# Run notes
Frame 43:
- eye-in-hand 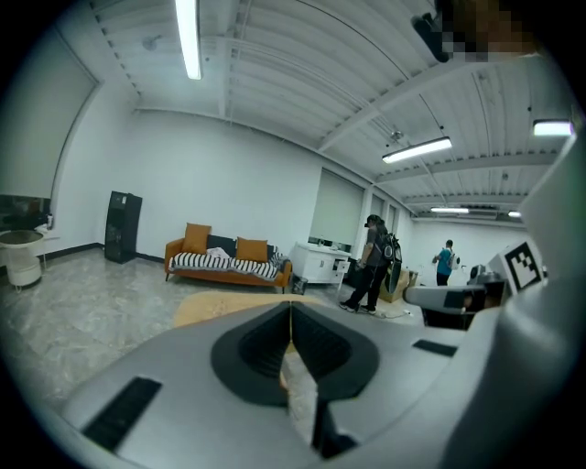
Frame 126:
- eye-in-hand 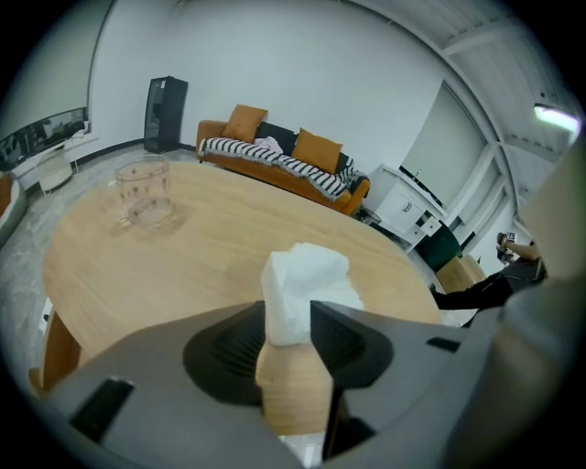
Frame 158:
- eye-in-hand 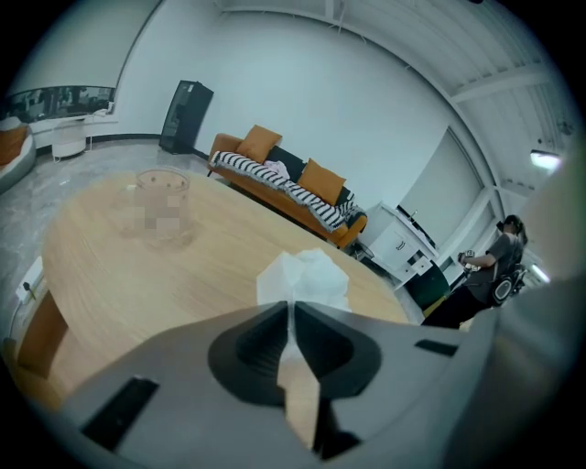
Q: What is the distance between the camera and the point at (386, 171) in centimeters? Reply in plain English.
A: 146 cm from the camera.
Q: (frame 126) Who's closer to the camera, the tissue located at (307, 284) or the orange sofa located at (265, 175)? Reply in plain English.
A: The tissue.
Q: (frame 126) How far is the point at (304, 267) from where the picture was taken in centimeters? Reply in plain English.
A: Somewhere near 12 cm.
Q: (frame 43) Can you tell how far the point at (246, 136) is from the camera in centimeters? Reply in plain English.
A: I'd say 209 cm.
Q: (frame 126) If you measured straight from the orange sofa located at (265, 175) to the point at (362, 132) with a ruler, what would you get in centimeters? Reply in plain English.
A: It's about 126 cm.
